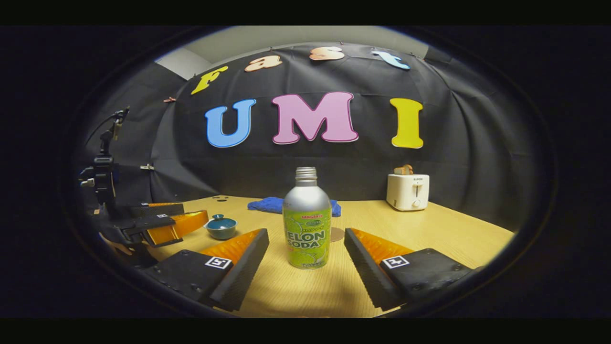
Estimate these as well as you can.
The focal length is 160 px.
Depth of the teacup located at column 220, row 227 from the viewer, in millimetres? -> 297 millimetres
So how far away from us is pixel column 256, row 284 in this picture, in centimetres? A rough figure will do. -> 17 centimetres
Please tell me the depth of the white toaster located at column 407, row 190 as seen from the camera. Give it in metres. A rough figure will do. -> 0.48 metres
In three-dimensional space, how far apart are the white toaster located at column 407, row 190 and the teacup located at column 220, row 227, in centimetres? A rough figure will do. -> 62 centimetres
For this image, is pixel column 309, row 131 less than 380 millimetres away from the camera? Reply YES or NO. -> NO
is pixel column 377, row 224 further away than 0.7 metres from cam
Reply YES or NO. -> NO
